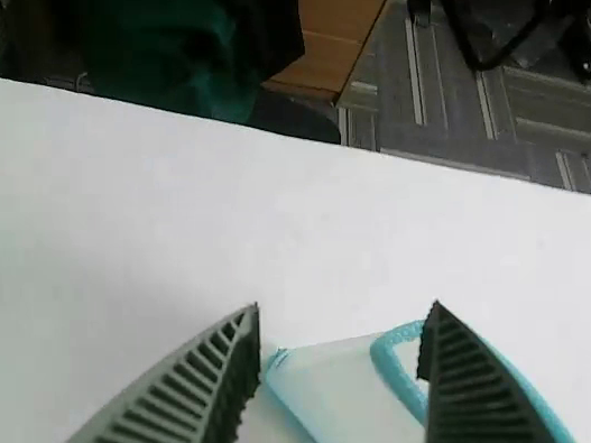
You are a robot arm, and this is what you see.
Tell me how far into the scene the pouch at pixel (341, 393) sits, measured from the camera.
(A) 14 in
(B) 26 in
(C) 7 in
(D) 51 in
(A)
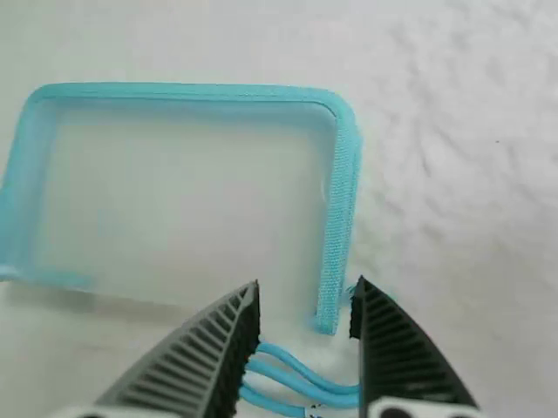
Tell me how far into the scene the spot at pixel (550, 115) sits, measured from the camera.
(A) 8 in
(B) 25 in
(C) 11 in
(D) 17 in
(A)
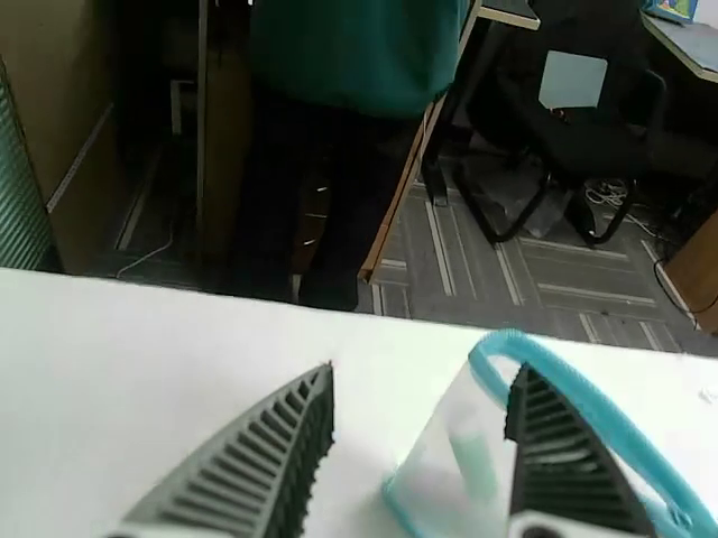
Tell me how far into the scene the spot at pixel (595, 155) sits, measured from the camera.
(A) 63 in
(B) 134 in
(A)
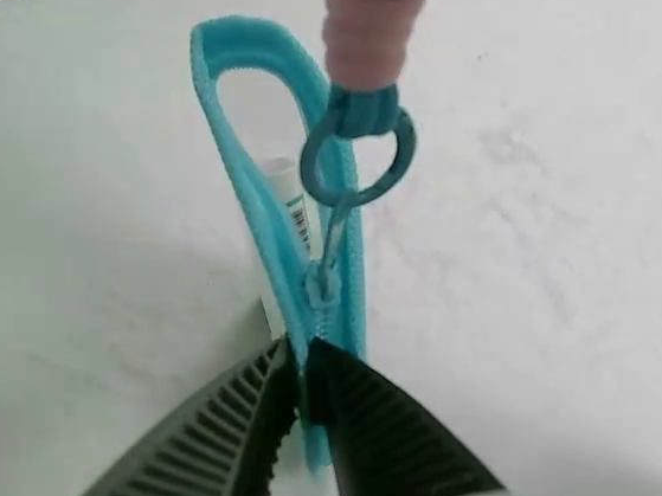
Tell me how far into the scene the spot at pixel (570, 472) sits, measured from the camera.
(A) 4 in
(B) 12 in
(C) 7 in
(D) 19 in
(B)
